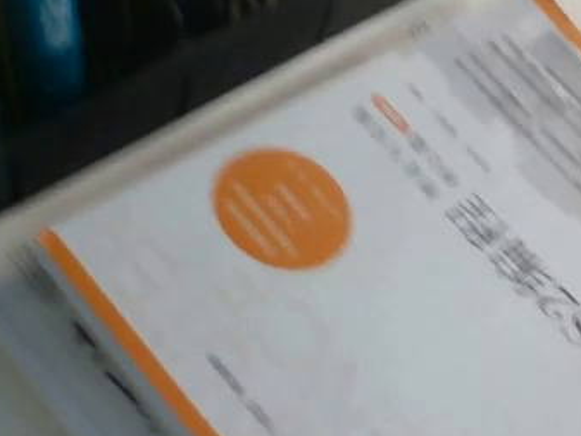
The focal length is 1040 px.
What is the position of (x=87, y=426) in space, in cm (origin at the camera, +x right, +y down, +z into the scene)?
(-7.1, 7.3, 35.9)

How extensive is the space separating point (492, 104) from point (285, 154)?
10.1 centimetres

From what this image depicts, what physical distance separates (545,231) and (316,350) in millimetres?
115

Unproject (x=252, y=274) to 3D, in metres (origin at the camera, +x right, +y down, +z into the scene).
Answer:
(-0.014, 0.020, 0.373)

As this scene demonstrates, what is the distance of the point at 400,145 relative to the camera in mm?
427

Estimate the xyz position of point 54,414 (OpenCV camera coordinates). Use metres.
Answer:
(-0.095, 0.079, 0.413)

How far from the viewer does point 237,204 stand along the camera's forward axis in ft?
1.278

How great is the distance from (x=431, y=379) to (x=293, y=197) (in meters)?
0.087

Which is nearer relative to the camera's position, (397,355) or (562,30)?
(397,355)

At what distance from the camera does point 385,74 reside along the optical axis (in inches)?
17.66

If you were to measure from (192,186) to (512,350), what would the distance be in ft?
0.431

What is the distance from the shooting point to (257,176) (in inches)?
15.73

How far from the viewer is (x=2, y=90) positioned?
0.407 m

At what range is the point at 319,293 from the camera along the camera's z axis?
37.4 cm

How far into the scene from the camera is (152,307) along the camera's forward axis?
1.167ft

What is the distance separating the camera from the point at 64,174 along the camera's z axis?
398mm

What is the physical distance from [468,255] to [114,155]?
0.470 feet

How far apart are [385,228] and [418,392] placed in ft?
0.228

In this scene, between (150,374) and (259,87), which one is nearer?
(150,374)

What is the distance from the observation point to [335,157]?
0.415 m

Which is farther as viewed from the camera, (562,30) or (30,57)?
(562,30)
